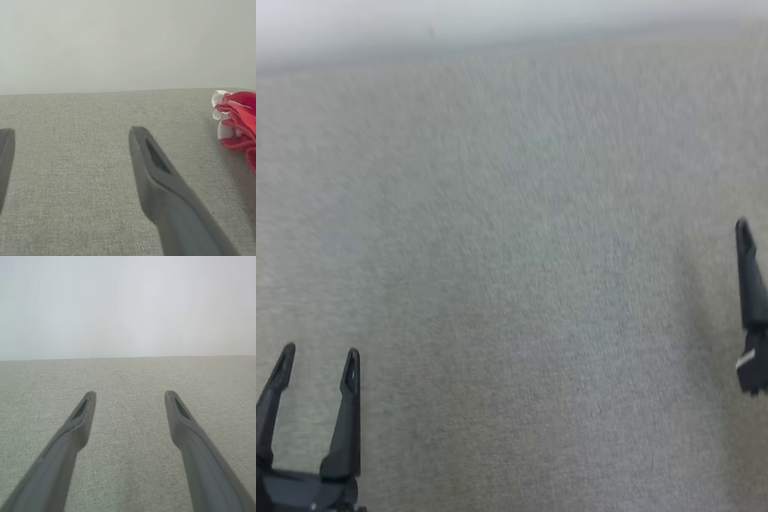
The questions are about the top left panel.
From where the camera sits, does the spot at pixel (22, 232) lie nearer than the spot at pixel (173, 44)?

yes

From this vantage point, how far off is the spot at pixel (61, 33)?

around 45.8 centimetres

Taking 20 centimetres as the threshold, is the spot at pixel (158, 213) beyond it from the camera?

no

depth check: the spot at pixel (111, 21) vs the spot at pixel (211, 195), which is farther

the spot at pixel (111, 21)

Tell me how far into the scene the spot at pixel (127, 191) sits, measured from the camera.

around 22.6 centimetres

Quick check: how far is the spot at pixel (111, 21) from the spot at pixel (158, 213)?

around 42.8 centimetres

